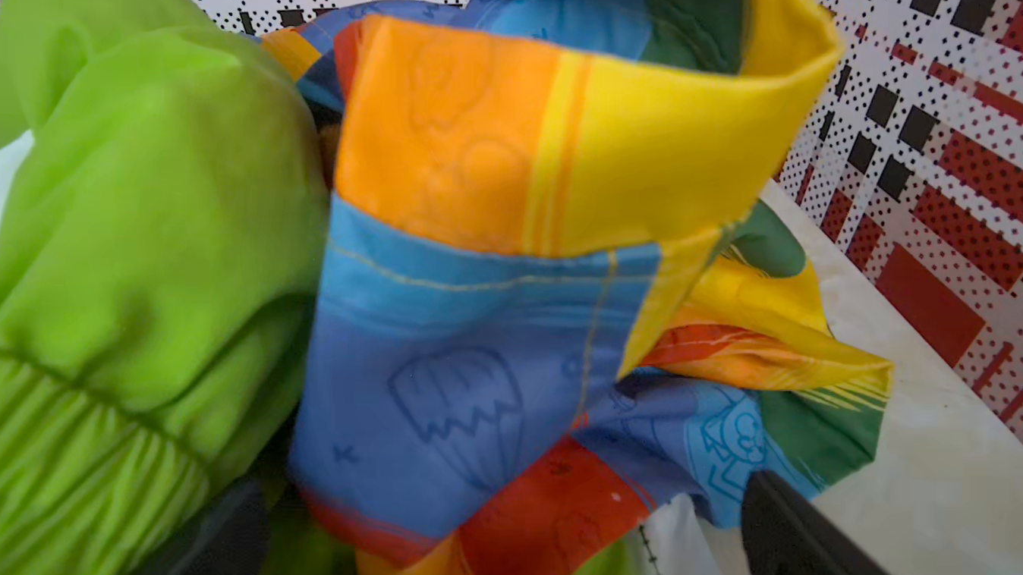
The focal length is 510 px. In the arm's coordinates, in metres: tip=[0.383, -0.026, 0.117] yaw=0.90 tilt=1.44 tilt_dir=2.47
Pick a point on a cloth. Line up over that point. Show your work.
Cloth: pixel (7, 447)
Spot straight below the gripper: (503, 507)
Offset right in the picture ≈ -0.070 m
Offset up in the picture ≈ -0.007 m (measured parallel to the ground, though from here the point appears above the landing spot)
Picture right, in the arm's axes = (cos(yaw), sin(yaw)) = (cos(0.90), sin(0.90)) = (0.622, 0.783)
Picture up, in the arm's axes = (-sin(yaw), cos(yaw)) = (-0.783, 0.622)
Move = offset right × picture right + offset up × picture up = -0.070 × (0.622, 0.783) + (-0.007) × (-0.783, 0.622) = (-0.038, -0.059) m
New position = tip + move = (0.383, -0.026) + (-0.038, -0.059) = (0.345, -0.085) m
Distance to move = √((-0.038)² + (-0.059)²) = 0.070 m
Already lined up (within 0.02 m)? 0.070 ≥ 0.02, so no
